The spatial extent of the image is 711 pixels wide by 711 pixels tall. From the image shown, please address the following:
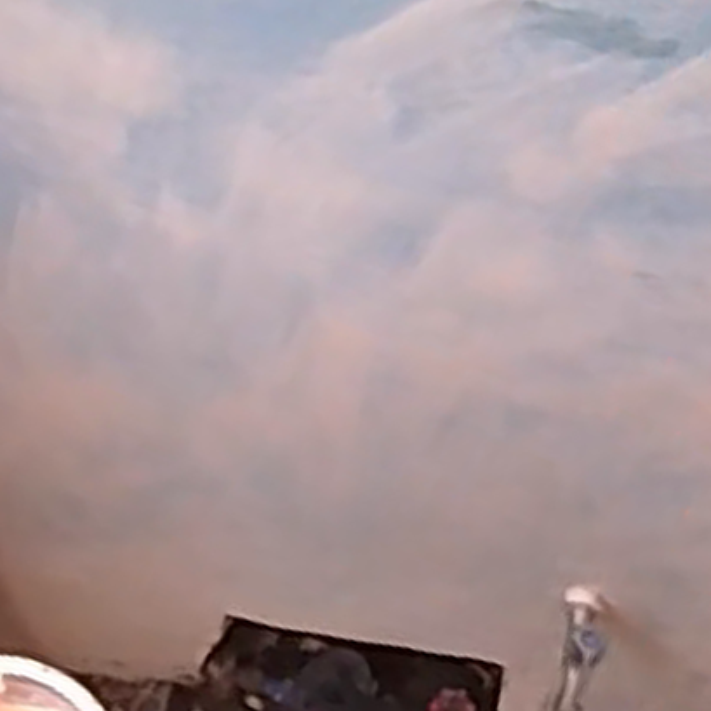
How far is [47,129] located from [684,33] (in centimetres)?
32.0

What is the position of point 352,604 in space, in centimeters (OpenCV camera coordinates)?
(-0.2, 22.0, 121.6)

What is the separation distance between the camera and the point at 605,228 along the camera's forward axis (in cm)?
65.2

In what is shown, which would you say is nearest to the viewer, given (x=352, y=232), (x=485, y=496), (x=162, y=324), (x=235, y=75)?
(x=235, y=75)

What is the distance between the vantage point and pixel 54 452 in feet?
3.353

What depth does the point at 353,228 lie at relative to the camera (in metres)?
0.700

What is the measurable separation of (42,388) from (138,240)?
0.227 metres

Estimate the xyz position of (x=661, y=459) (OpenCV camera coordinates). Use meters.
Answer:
(0.196, 0.067, 0.853)

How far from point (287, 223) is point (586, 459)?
0.288m

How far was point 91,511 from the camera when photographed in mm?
1105

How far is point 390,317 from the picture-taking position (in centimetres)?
77.6

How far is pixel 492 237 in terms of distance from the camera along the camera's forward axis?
0.674m

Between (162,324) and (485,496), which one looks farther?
(485,496)

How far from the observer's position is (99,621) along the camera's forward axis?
52.31 inches

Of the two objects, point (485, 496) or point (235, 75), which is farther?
point (485, 496)

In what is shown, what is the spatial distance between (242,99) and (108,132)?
8.1 centimetres

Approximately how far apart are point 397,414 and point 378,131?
30.1 centimetres

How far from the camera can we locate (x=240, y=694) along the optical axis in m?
1.556

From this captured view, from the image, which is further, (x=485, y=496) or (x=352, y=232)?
(x=485, y=496)

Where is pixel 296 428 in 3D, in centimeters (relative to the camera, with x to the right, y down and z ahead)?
(-3.9, 4.9, 93.0)

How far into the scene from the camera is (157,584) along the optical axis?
125.5 centimetres

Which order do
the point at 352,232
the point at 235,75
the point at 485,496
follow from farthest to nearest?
1. the point at 485,496
2. the point at 352,232
3. the point at 235,75

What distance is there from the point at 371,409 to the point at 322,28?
0.366 m
